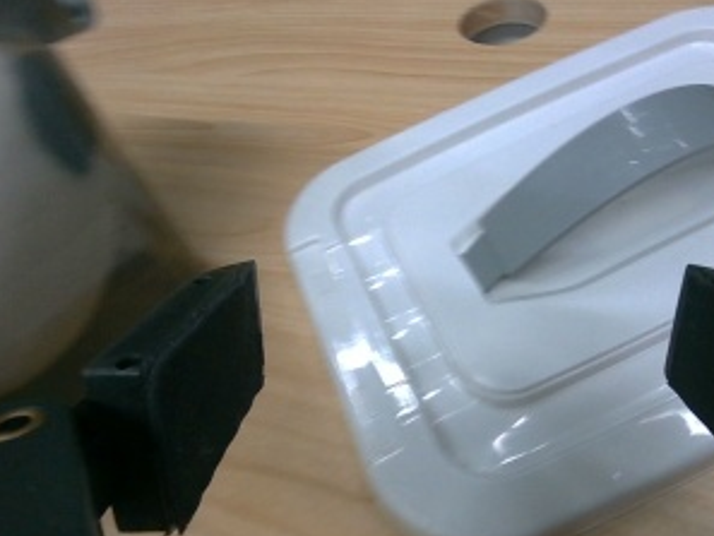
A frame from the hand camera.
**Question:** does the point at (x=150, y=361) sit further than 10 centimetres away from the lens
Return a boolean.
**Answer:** False

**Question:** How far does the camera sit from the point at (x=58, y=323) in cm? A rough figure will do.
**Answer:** 17 centimetres.

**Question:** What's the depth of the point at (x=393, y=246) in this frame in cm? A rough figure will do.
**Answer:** 21 centimetres.

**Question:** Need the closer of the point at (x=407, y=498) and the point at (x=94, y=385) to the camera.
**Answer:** The point at (x=94, y=385).

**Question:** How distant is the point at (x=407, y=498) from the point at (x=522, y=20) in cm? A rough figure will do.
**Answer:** 27 centimetres.

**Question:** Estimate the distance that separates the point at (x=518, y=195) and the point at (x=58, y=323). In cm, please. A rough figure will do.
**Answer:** 15 centimetres.

